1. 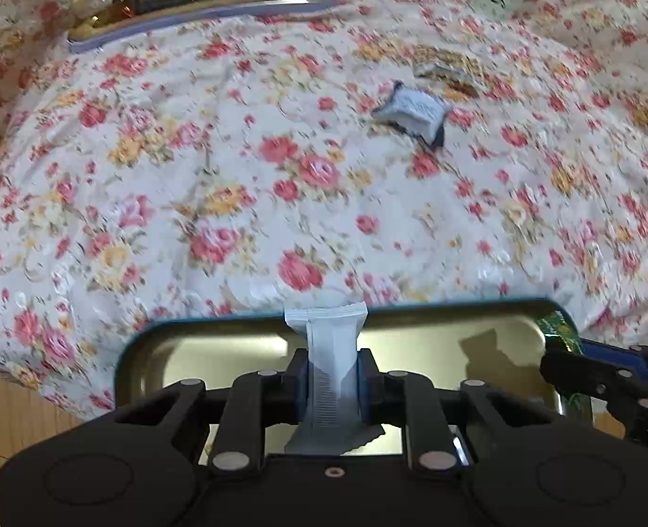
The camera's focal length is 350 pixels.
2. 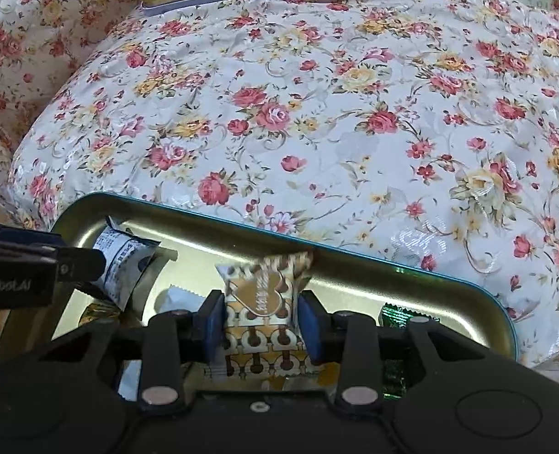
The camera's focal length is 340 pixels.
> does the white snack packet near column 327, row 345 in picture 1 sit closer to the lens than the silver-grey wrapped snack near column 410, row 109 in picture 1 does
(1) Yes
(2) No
(1)
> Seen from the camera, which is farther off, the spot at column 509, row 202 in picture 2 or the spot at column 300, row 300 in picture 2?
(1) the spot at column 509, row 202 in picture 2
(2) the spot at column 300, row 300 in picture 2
(1)
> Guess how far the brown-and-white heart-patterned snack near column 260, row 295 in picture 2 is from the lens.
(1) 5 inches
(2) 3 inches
(1)
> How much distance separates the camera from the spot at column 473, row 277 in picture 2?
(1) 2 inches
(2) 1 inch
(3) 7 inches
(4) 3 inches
(3)
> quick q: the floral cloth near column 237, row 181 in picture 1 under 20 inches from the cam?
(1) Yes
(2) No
(1)
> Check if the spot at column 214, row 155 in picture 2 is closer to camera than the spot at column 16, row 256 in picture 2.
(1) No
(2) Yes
(1)
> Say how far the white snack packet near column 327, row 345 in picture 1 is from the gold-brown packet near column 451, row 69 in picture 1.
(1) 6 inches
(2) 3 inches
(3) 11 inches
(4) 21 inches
(3)
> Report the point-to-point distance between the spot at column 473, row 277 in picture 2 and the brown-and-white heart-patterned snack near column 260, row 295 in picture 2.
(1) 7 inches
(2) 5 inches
(2)
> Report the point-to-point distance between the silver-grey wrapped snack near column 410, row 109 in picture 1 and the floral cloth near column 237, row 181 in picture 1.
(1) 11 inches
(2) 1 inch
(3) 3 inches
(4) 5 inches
(4)
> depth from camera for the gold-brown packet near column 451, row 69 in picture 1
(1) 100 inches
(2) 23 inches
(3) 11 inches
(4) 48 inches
(3)
